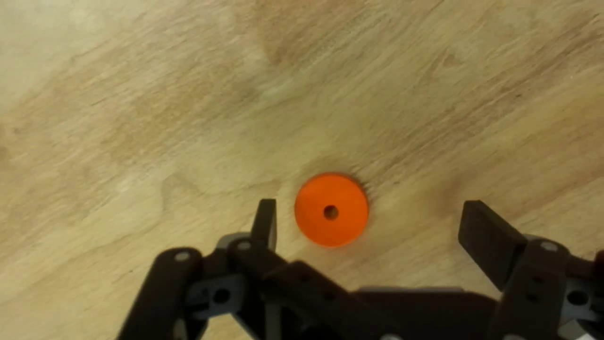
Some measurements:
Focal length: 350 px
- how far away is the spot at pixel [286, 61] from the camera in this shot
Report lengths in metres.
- 0.176 m
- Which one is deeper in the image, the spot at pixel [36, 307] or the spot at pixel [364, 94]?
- The spot at pixel [36, 307]
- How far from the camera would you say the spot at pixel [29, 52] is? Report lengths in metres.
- 0.190 m
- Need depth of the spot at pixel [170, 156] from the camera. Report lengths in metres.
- 0.186 m
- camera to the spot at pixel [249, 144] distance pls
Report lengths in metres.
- 0.181 m
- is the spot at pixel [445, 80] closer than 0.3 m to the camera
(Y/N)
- Y
